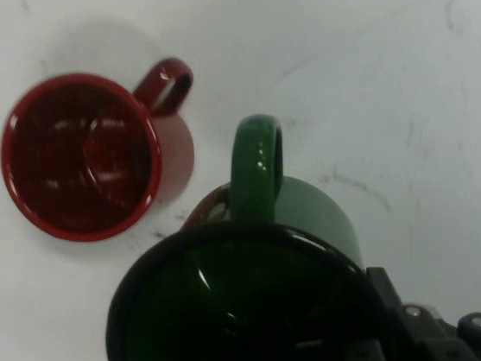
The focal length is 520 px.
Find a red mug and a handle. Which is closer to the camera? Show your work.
Red mug: pixel (85, 142), depth: about 37.8 cm
Handle: pixel (161, 91), depth: about 30.7 cm
Comparison: 30.7 < 37.8
Answer: handle
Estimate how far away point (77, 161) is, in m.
0.37
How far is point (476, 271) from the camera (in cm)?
36.1
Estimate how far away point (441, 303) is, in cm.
36.6
